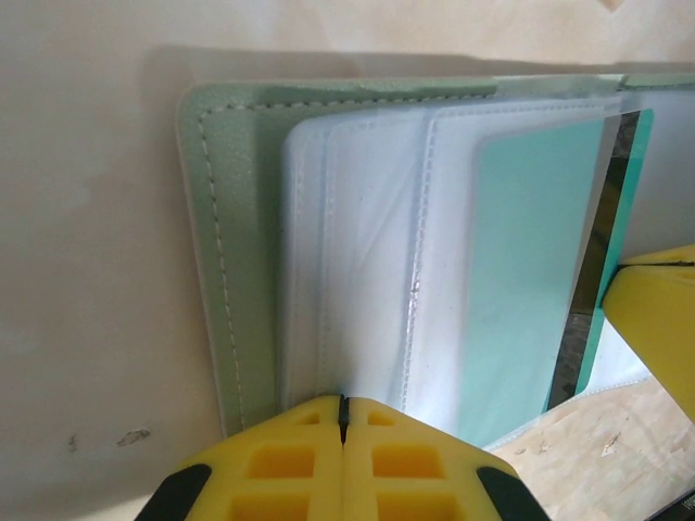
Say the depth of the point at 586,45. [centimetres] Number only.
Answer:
9.5
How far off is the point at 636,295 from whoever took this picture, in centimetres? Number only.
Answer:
11.1
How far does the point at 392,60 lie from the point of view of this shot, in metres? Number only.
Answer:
0.074
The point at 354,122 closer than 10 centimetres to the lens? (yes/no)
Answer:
Yes.
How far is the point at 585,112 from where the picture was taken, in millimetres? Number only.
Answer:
95
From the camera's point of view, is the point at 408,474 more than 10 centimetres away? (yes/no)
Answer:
No.
